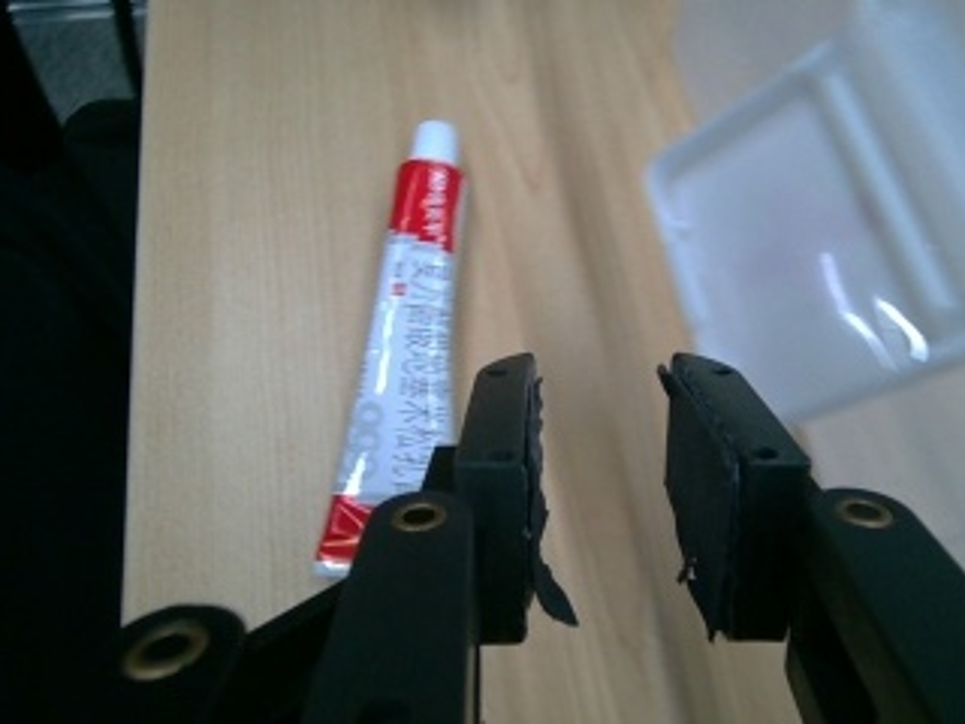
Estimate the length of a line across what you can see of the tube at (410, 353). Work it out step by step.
Actual size: about 2.3 cm
Edge pixels: (365, 344), (450, 362)
Size in the image = sqrt((450 - 365)^2 + (362 - 344)^2) = 87 px
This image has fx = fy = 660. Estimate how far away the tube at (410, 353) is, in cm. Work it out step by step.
Depth = focal length * actual size / size in the image = 660 * 2.3 / 87 = 17.4 cm
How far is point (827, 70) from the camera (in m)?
0.12
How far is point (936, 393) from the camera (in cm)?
19.3
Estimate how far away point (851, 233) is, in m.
0.12
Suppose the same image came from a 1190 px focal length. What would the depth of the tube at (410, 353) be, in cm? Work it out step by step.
Depth = focal length * actual size / size in the image = 1190 * 2.3 / 87 = 31.5 cm
